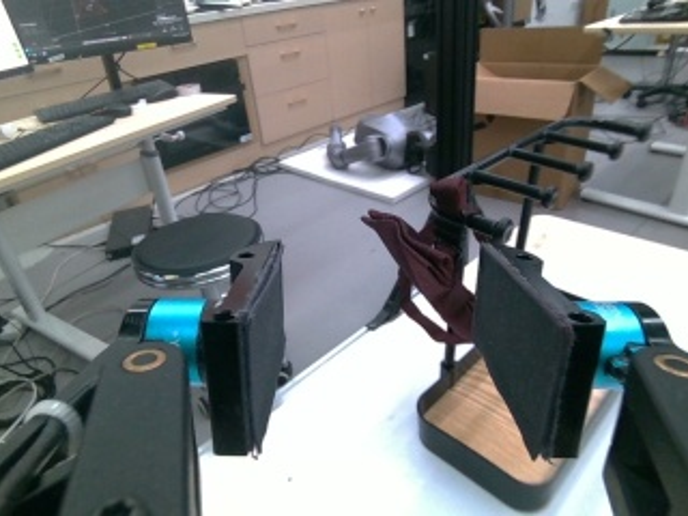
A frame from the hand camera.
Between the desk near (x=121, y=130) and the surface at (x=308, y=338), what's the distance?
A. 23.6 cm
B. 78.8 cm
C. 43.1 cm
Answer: B. 78.8 cm
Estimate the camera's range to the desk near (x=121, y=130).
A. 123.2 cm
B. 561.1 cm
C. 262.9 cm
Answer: A. 123.2 cm
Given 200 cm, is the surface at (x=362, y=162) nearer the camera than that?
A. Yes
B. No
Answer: B. No
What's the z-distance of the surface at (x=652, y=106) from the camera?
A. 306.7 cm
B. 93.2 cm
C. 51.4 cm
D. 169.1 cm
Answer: A. 306.7 cm
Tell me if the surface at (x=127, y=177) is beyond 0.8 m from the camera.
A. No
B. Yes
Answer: B. Yes
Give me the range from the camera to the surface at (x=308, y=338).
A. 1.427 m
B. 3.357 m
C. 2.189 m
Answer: A. 1.427 m
